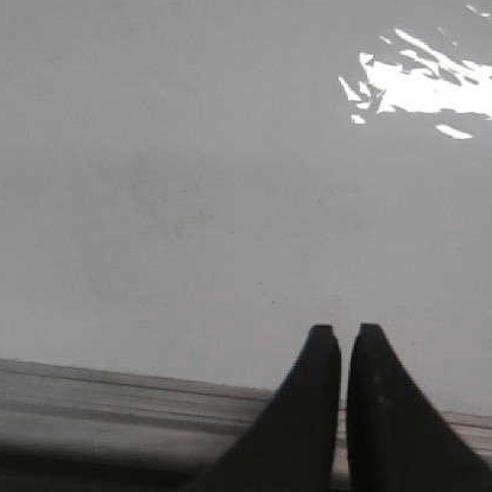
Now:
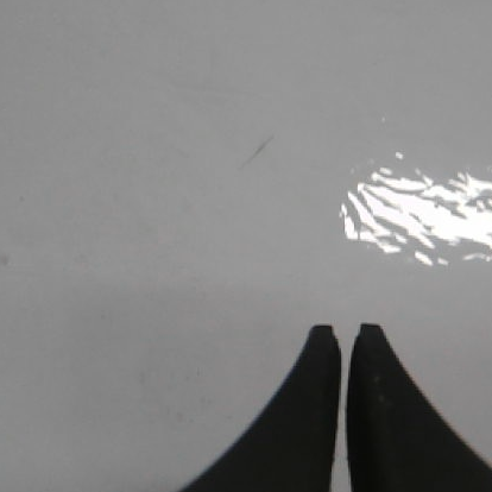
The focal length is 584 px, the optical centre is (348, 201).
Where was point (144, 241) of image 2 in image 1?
[128, 36]
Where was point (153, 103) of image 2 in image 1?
out of view
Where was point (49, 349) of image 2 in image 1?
[28, 151]
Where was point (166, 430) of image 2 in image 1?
[162, 239]
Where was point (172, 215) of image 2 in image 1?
[160, 8]
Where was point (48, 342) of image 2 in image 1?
[27, 143]
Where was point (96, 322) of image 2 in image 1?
[79, 123]
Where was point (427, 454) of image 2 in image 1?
on the gripper
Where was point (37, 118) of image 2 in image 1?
out of view
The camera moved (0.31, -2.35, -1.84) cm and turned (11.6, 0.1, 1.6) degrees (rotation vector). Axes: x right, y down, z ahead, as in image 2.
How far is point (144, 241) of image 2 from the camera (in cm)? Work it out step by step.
In image 1: (128, 36)
Lens distortion: small
Corrected for the turn = (128, 36) rotated by (-11.6, -0.1, -1.6) degrees = (132, 164)
Parallax in y = 164 - 241 = -77 px
Pixels from centre = 164 - 201 = -37 px
Depth = (focal length * move down - pixels from centre * move ahead) / parallax = (584 * (-2.35) - (-37) * (-1.84)) / (-77) = (-1372.4 - 68.08) / (-77) = -1440.48 / (-77) = 18.7 cm
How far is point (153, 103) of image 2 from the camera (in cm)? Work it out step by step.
In image 1: out of view, so can't triangulate
Depth by eye: about 21.0 cm
